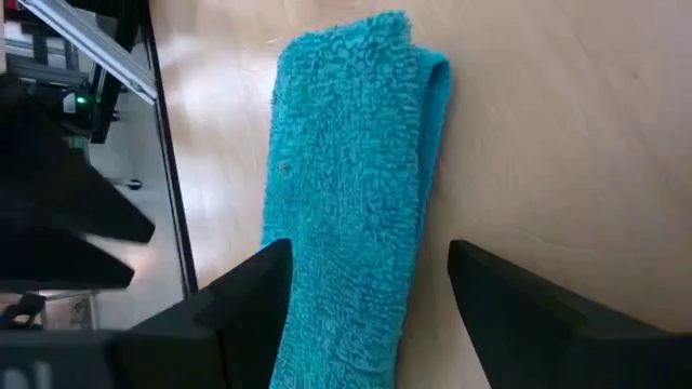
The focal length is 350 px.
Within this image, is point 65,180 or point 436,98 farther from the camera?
point 65,180

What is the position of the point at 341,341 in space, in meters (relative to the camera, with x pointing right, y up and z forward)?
(-0.002, -0.049, 0.116)

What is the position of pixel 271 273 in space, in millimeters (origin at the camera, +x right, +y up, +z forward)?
(-18, -18, 81)

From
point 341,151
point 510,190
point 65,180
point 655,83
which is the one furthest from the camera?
point 65,180

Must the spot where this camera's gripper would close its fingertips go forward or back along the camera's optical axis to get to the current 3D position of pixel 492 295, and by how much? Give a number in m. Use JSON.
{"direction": "back", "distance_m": 0.028}

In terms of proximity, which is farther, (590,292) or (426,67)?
(426,67)

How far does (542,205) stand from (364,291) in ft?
0.18

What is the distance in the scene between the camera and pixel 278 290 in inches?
3.45

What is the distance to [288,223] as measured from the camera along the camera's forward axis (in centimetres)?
13.4

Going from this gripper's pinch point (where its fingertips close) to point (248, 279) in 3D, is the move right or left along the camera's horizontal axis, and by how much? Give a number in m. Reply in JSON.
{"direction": "left", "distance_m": 0.032}

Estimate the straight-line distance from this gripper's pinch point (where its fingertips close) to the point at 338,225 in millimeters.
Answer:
17

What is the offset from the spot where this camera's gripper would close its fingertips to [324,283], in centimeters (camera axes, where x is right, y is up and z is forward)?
(-1.9, -1.2, 1.2)

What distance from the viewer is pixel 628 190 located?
6.7cm

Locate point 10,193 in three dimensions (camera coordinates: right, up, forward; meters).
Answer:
(-0.130, 0.000, 0.134)

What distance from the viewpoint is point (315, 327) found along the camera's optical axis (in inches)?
4.93

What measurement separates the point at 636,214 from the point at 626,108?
2.0 centimetres

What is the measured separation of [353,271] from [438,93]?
0.06 meters

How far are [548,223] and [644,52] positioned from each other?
0.04 metres

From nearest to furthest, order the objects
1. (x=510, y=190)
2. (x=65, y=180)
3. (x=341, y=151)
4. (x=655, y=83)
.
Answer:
(x=655, y=83) → (x=510, y=190) → (x=341, y=151) → (x=65, y=180)

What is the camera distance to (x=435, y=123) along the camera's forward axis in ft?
0.32

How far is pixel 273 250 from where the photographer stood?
0.09 metres

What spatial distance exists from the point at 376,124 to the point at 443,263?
4.4 cm

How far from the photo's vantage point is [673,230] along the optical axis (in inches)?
2.49

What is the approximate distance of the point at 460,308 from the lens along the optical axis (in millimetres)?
93

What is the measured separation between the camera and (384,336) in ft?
0.35

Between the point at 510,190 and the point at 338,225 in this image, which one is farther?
the point at 338,225

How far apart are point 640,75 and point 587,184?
22 mm
